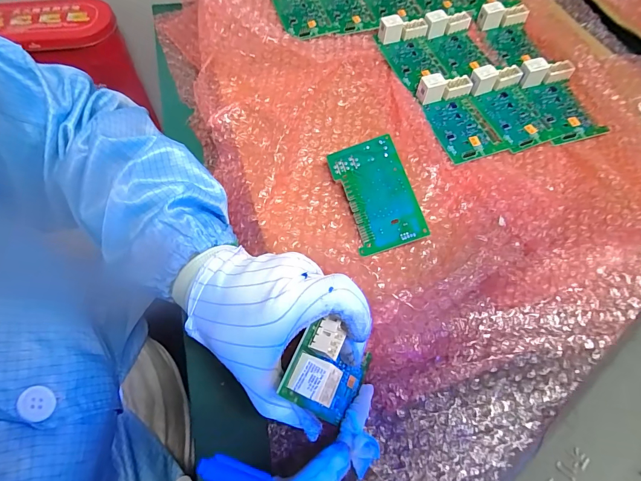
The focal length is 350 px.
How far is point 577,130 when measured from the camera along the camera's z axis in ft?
1.18

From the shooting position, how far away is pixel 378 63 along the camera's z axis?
0.40 metres

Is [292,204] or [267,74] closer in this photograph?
[292,204]

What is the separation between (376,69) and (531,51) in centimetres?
18.6

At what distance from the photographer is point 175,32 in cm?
45.2

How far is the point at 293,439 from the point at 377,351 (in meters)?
0.09

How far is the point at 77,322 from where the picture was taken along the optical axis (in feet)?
0.80

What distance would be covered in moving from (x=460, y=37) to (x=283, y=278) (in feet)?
1.25

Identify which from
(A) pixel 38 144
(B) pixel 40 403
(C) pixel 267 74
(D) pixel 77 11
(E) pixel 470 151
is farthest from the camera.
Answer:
(D) pixel 77 11

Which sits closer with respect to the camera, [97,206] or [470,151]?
[97,206]

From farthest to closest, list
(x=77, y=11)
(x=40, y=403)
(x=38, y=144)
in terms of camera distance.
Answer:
(x=77, y=11)
(x=38, y=144)
(x=40, y=403)

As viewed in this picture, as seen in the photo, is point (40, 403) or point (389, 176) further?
point (389, 176)

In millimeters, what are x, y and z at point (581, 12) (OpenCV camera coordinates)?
(369, -322, 502)

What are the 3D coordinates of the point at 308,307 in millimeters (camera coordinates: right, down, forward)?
(-7, 38, 203)

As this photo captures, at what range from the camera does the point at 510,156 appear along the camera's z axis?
34.6 cm

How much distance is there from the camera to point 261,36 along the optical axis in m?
0.33

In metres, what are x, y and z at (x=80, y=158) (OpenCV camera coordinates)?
(-0.182, -0.062, 0.270)

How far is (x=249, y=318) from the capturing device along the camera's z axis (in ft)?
0.72

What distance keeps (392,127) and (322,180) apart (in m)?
0.09

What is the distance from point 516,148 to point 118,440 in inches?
18.46

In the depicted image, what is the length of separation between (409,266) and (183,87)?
0.33 meters

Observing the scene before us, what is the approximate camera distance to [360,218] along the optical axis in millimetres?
302

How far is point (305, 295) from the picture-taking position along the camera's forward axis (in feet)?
0.67
